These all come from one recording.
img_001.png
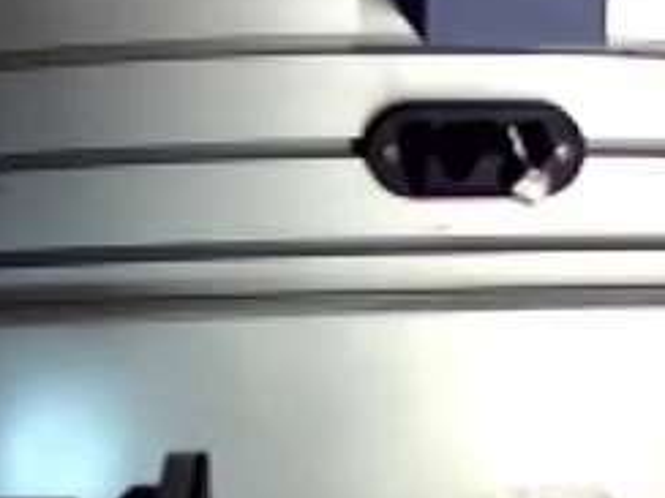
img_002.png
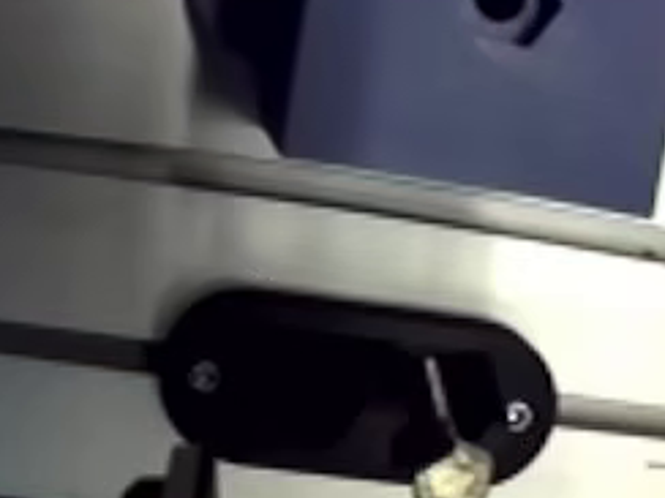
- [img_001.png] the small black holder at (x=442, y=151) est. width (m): 0.04
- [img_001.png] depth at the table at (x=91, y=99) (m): 0.47
